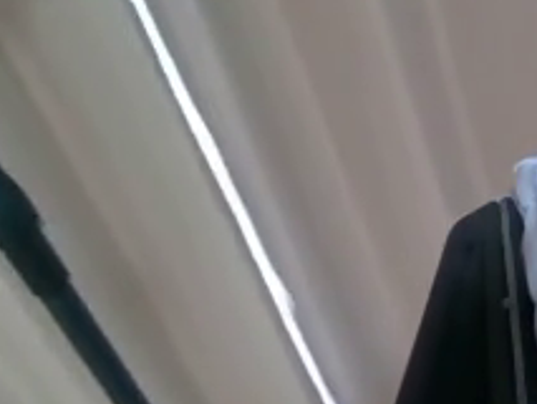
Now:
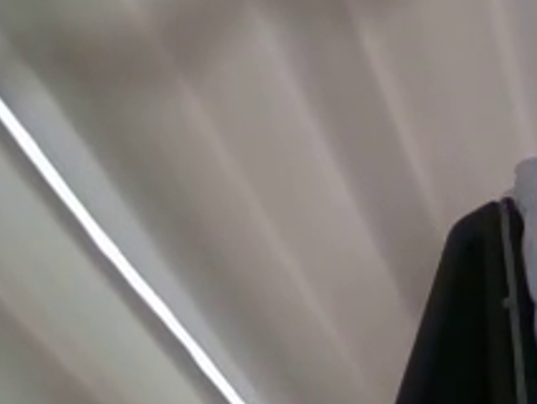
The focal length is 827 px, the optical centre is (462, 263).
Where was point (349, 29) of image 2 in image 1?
out of view
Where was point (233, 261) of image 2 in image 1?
[288, 140]
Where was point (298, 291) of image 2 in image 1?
[341, 187]
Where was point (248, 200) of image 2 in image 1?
[305, 83]
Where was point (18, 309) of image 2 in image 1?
[89, 173]
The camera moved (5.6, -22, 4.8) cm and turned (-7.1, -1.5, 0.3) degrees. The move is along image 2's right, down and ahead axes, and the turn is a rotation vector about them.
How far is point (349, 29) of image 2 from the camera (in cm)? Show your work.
Match in image 1: out of view, so can't triangulate
Depth ≈ 68.4 cm
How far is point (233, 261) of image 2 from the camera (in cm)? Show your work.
Match in image 1: (288, 140)
Lens distortion: small
Without the rotation = (288, 140) rotated by (7.1, 1.5, -0.3) degrees = (305, 35)
Disparity in y = 35 - 261 = -226 px
Pixels from centre = 35 - 263 = -228 px
Depth = (focal length × move down - pixels from centre × move ahead) / disparity = (827 × (-22) - (-228) × 4.8) / (-226) = (-18194 - (-1094.4)) / (-226) = -17099.6 / (-226) = 75.7 cm
